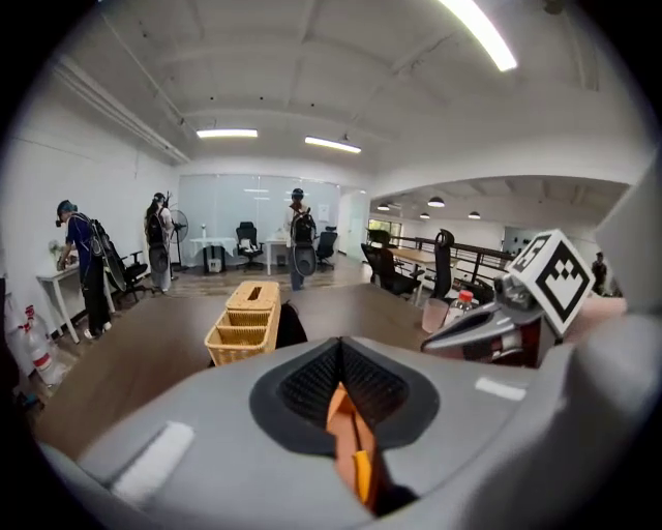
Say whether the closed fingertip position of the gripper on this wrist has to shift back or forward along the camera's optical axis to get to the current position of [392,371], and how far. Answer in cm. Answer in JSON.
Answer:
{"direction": "back", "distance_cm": 4.9}

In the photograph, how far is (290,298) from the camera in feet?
2.111

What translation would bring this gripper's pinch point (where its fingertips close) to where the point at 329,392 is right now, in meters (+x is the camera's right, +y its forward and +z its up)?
(-0.012, -0.025, -0.032)

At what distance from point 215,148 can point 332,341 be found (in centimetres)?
478.0

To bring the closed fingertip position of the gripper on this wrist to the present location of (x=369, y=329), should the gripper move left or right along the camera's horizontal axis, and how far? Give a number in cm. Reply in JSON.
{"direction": "right", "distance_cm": 10.3}

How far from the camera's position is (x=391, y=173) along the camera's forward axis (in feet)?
11.565

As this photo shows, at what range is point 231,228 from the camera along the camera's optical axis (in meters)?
3.256

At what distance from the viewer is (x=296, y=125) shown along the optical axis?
2.807 m

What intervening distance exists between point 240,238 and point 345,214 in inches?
114.21

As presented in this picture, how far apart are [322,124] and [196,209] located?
3.514 m

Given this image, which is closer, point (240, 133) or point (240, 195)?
point (240, 133)

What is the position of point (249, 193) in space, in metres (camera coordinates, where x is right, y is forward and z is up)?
(-2.040, 3.265, 1.680)

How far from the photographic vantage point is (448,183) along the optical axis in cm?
224.0

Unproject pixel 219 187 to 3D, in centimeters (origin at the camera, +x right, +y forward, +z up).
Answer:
(-272.6, 297.1, 178.4)

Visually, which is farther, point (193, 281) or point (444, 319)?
point (193, 281)

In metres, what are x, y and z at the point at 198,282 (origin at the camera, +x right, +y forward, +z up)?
(-2.508, 2.296, -0.348)

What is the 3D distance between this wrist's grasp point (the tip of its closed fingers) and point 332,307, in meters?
0.499

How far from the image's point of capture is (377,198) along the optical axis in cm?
432.1

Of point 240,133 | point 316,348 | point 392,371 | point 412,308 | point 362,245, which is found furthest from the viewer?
point 240,133

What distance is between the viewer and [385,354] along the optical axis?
0.247ft

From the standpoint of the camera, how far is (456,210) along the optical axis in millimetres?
3279

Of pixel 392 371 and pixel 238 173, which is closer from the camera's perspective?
pixel 392 371

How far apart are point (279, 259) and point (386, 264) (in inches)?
108.05

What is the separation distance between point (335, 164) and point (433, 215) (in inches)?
124.24

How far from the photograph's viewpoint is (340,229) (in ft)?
14.743

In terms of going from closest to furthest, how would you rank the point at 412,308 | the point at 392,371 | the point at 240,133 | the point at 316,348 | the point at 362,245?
the point at 392,371 < the point at 316,348 < the point at 412,308 < the point at 362,245 < the point at 240,133

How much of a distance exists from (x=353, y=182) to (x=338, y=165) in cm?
63.0
